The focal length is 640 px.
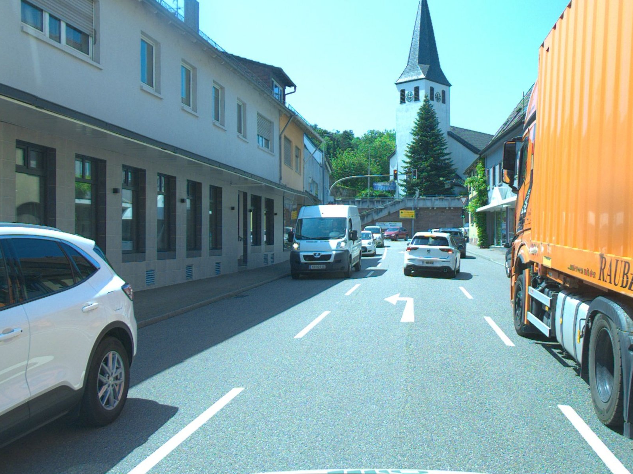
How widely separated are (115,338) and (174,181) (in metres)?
12.9

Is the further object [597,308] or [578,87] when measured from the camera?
[578,87]

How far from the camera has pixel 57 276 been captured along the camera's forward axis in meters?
4.80

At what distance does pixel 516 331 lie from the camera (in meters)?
9.93

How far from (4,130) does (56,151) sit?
151 centimetres

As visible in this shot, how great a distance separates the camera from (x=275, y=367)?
7490 mm

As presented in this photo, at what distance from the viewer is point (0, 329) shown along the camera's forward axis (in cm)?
397

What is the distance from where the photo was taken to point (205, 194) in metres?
20.1

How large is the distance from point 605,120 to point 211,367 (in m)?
4.93

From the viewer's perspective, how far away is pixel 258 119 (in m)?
25.7

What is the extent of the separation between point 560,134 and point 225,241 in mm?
15525

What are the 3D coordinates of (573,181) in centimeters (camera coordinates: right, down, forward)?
(272, -56, 666)

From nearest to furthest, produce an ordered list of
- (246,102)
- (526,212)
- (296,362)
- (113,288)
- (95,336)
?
(95,336) → (113,288) → (296,362) → (526,212) → (246,102)

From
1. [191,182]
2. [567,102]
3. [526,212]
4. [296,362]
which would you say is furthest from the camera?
[191,182]

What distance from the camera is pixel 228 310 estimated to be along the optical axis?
13376 millimetres

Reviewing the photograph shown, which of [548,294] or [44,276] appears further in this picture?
[548,294]

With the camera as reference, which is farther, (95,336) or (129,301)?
(129,301)

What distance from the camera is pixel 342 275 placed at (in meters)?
22.7

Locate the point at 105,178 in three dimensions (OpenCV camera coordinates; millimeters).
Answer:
(-4656, -1233, 14301)

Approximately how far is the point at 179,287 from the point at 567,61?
1206 centimetres

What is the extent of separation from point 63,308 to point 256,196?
69.7 feet

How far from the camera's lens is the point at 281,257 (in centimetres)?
2902

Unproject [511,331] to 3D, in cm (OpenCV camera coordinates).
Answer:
(306, 142, 990)
